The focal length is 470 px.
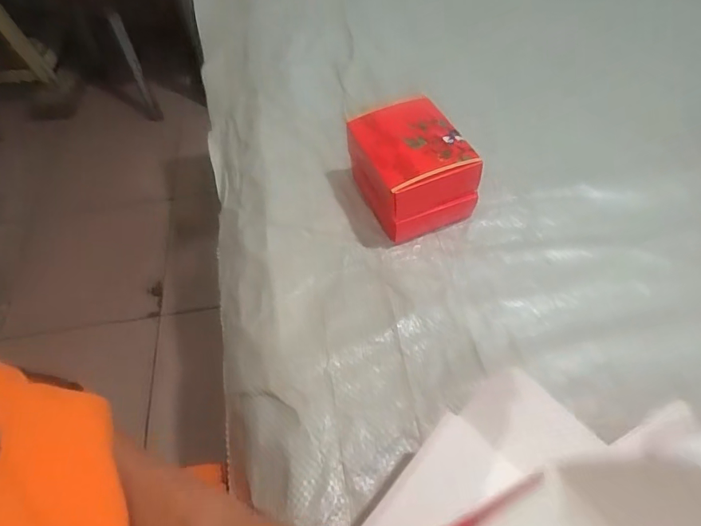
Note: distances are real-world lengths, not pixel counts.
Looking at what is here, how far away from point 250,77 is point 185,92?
1263mm

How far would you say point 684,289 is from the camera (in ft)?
1.33

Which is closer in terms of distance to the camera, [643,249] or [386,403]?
[386,403]

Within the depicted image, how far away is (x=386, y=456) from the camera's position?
0.34 metres

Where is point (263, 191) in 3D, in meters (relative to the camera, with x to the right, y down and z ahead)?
(-0.096, -0.078, 0.518)

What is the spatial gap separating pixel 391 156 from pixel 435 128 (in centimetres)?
5.2

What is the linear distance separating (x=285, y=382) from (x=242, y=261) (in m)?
0.15

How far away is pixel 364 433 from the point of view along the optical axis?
0.35 meters

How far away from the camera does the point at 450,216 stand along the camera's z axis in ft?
1.47

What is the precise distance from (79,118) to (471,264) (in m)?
1.78

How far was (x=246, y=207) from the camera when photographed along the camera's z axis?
0.51 metres

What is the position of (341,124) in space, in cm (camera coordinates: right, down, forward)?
(-1.0, -16.0, 54.4)

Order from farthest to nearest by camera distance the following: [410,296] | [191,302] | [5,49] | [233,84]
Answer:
[5,49]
[191,302]
[233,84]
[410,296]

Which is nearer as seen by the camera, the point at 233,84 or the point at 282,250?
the point at 282,250

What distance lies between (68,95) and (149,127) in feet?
1.16

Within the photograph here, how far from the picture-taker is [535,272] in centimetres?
42.4

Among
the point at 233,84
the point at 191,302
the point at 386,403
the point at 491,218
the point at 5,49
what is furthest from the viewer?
the point at 5,49

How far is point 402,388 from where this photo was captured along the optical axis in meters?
0.37

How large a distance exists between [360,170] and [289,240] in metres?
0.10

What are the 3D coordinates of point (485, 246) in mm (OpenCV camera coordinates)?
(129, -16, 451)

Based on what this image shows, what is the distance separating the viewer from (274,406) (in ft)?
1.23

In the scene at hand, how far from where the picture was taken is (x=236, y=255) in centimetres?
48.8

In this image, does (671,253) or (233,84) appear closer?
(671,253)
